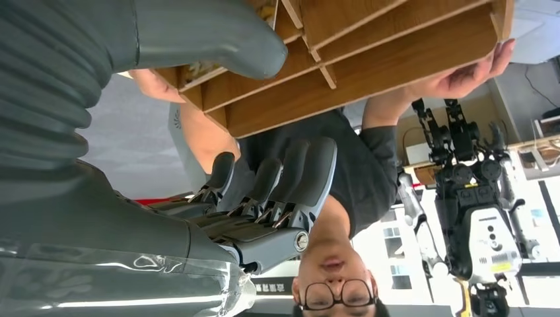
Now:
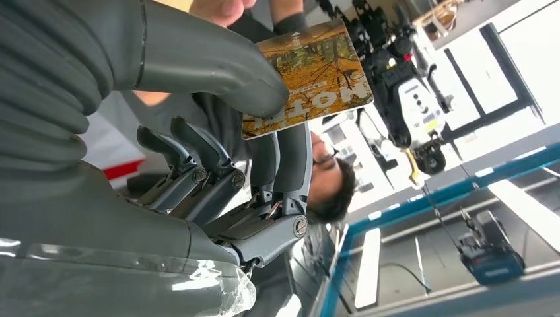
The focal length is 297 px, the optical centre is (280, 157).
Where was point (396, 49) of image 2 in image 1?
[481, 171]
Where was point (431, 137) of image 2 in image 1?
[497, 280]
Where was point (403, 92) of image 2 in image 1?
[476, 219]
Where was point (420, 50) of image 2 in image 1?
[509, 179]
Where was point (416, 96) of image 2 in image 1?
[491, 228]
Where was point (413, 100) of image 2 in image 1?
[487, 231]
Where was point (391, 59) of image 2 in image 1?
[472, 179]
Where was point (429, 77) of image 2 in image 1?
[512, 211]
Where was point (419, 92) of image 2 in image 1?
[496, 225]
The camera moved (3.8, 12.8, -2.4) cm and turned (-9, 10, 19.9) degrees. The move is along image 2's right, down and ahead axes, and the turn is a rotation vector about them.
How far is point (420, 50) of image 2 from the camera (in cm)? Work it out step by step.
Same point in image 1: (509, 179)
Lens distortion: small
Without the rotation = (509, 179) rotated by (9, -10, -19.9) degrees = (427, 69)
Disparity in y = 69 - 50 = 19 px
Pixels from centre = 69 - 157 = -88 px
Depth = (focal length * move down - pixels from centre * move ahead) / disparity = (297 * 12.8 - (-88) * (-2.4)) / 19 = (3801.6 - 211.2) / 19 = 3590.4 / 19 = 189.0 cm
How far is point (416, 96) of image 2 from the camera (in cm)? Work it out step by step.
Same point in image 1: (491, 228)
Lens distortion: small
Without the rotation = (491, 228) rotated by (9, -10, -19.9) degrees = (423, 117)
Disparity in y = 117 - 96 = 21 px
Pixels from centre = 117 - 157 = -40 px
Depth = (focal length * move down - pixels from centre * move ahead) / disparity = (297 * 12.8 - (-40) * (-2.4)) / 21 = (3801.6 - 96) / 21 = 3705.6 / 21 = 176.5 cm
